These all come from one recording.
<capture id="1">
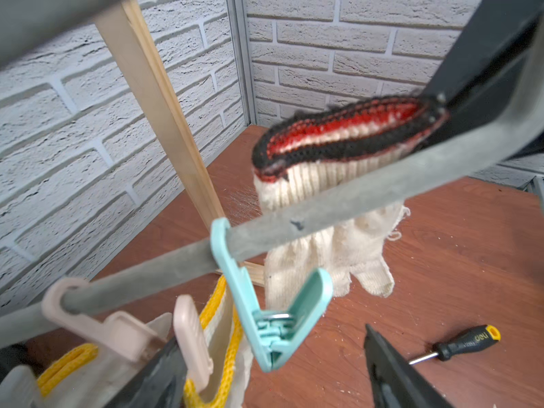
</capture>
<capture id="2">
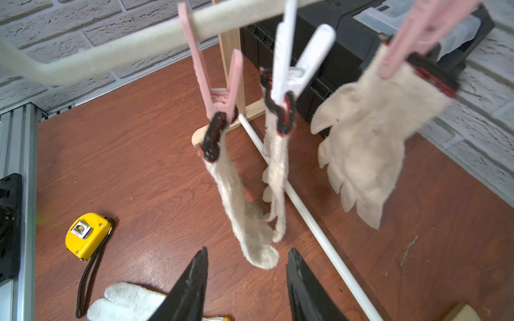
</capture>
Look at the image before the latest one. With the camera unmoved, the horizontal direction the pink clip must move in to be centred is right.
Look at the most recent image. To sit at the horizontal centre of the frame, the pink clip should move left.
